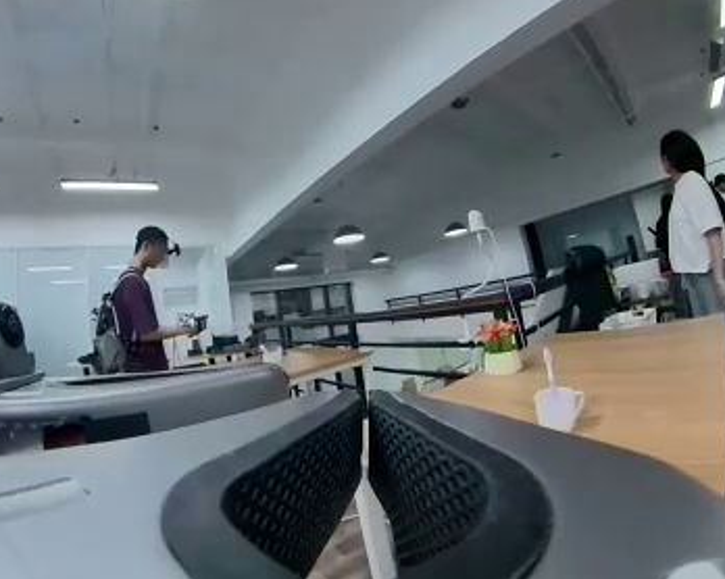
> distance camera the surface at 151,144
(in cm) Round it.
Approx. 368 centimeters
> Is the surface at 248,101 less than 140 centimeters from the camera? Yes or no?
No
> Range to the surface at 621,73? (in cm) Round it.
Approx. 283 centimeters
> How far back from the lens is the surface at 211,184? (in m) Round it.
Approx. 4.76 meters
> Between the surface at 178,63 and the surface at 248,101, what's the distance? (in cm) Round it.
Approx. 96 centimeters
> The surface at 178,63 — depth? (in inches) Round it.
Approx. 95 inches
